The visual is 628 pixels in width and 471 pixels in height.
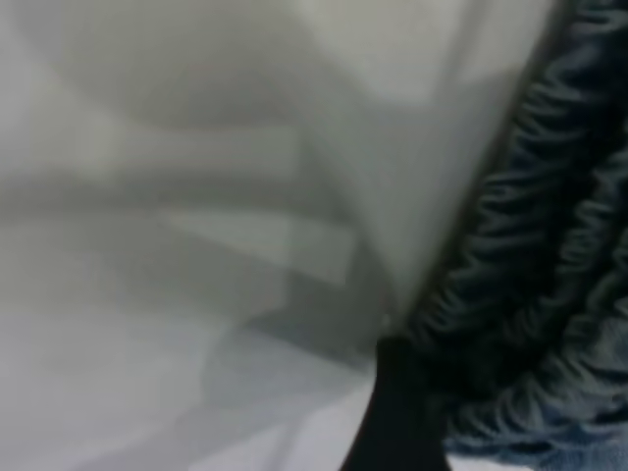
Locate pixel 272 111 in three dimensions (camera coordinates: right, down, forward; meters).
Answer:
(-0.007, -0.019, 0.088)

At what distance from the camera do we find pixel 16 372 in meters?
0.091

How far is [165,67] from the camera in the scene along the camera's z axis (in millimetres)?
78

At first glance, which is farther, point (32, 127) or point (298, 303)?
point (298, 303)

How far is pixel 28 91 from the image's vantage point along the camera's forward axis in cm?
7.2

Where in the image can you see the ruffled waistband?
(540, 276)

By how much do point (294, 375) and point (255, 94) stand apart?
0.059 metres

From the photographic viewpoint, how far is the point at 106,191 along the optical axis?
0.272ft

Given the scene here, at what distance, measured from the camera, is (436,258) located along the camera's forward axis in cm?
12.3

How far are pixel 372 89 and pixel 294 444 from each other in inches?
3.12

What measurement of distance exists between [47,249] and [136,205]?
1.3cm

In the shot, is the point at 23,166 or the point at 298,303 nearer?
the point at 23,166

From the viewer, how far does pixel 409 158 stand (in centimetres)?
10.5

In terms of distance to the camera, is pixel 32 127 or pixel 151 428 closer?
pixel 32 127

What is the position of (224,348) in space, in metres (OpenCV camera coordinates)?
(-0.017, 0.019, 0.107)

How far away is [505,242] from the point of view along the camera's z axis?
0.118 metres

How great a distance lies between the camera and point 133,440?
11.0 centimetres

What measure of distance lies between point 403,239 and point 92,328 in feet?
0.187
